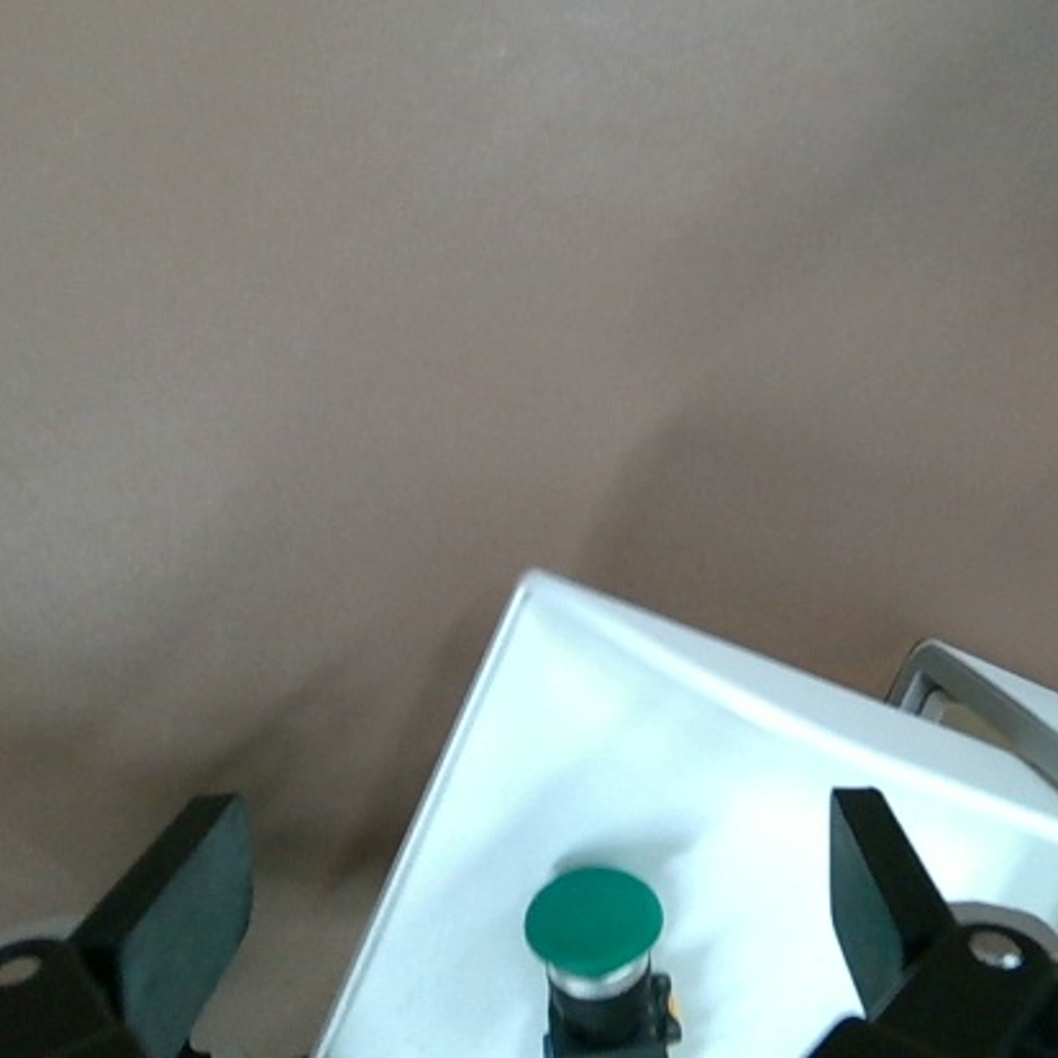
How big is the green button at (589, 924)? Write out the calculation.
Actual span ≈ 3.3 cm
Edges: (550, 964), (635, 879)
Apparent span = √((635 - 550)² + (964 - 879)²) = 120 px
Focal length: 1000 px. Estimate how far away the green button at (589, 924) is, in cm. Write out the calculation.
Distance = focal length · actual span / apparent span = 1000 · 3.3 / 120 = 27.5 cm
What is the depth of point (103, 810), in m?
0.356
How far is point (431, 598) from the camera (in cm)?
35.5
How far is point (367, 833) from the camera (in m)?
0.368
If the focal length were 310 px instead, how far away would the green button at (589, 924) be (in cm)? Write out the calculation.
Distance = focal length · actual span / apparent span = 310 · 3.3 / 120 = 8.5 cm
